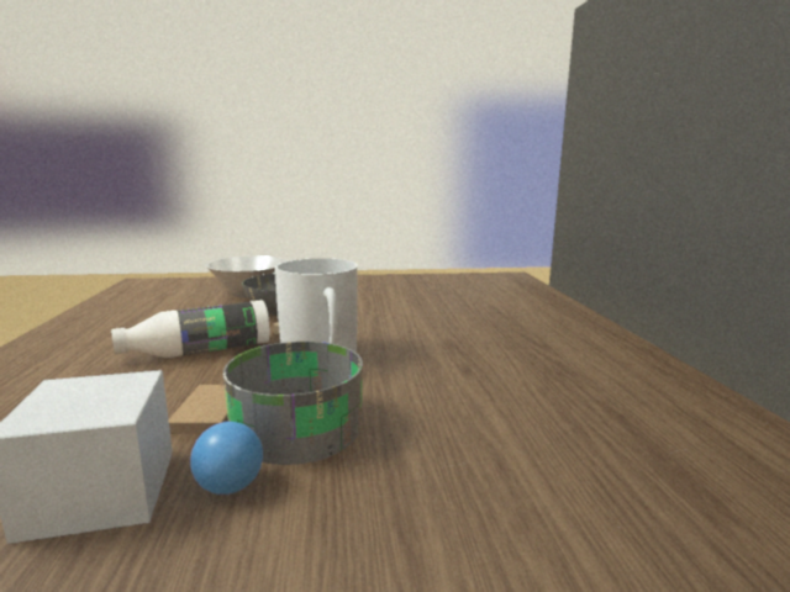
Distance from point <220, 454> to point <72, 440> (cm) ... 8.8
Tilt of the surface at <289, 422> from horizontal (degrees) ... 89
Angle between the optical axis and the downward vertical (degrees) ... 75
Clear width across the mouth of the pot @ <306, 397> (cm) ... 11.7
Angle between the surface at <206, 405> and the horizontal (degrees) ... 0
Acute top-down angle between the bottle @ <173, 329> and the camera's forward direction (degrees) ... 62
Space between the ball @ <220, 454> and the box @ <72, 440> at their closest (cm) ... 2.5
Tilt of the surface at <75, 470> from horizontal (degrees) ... 90
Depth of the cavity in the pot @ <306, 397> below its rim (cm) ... 5.6
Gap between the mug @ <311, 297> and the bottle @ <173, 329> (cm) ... 2.2
